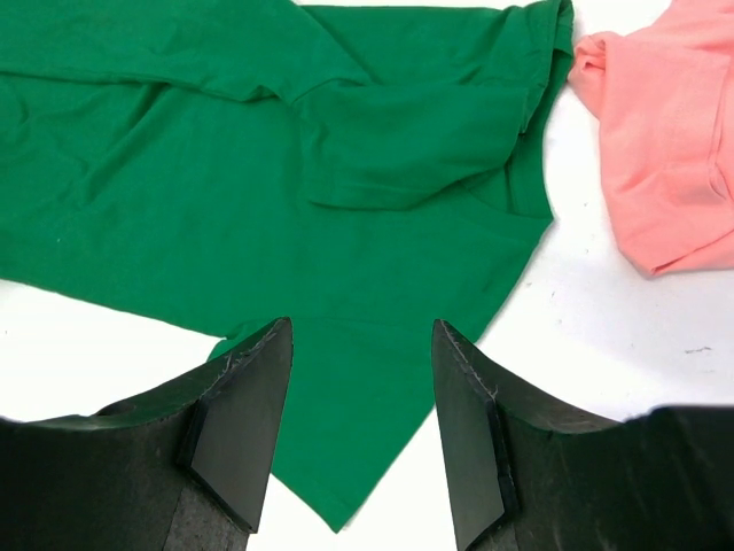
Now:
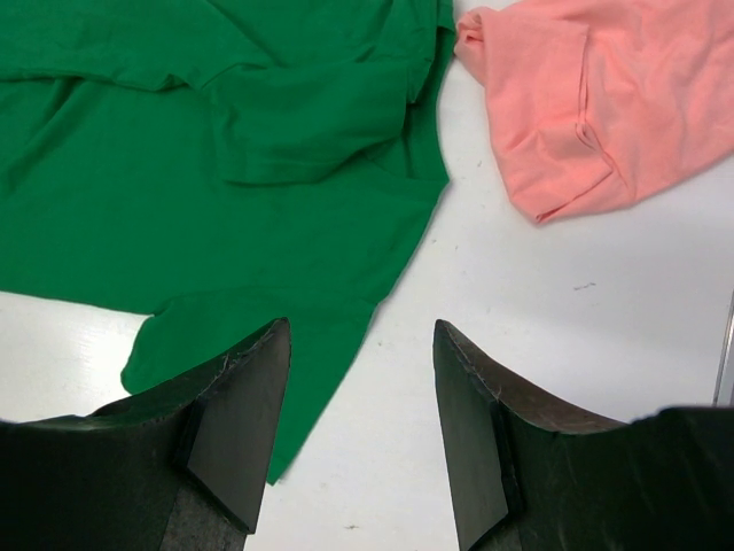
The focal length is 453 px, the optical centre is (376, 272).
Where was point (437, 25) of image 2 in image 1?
[554, 48]
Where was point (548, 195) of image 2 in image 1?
[665, 245]
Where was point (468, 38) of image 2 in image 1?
[587, 65]
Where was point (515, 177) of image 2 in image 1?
[627, 222]
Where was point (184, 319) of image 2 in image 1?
hidden
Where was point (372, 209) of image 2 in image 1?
[465, 244]
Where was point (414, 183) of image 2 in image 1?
[514, 219]
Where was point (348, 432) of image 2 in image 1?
[420, 482]
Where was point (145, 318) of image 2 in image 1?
[217, 341]
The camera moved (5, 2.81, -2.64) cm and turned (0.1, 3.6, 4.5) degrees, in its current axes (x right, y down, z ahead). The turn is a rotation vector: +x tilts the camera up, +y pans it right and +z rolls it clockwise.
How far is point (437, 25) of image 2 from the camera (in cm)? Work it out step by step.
Match in image 1: (554, 48)
Lens distortion: small
Without the rotation = (554, 48) rotated by (-0.1, -3.6, -4.5) degrees = (504, 42)
Shift in x = 504 - 437 = 67 px
Pixels from centre = 504 - 376 = 128 px
Depth = (focal length × move right - pixels from centre × move ahead) / shift = (453 × 5 - 128 × (-2.64)) / 67 = (2265 - (-337.92)) / 67 = 2602.92 / 67 = 38.8 cm
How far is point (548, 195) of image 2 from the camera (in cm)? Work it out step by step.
Match in image 1: (665, 245)
Lens distortion: small
Without the rotation = (665, 245) rotated by (-0.1, -3.6, -4.5) degrees = (624, 226)
Shift in x = 624 - 548 = 76 px
Pixels from centre = 624 - 376 = 248 px
Depth = (focal length × move right - pixels from centre × move ahead) / shift = (453 × 5 - 248 × (-2.64)) / 76 = (2265 - (-654.72)) / 76 = 2919.72 / 76 = 38.4 cm
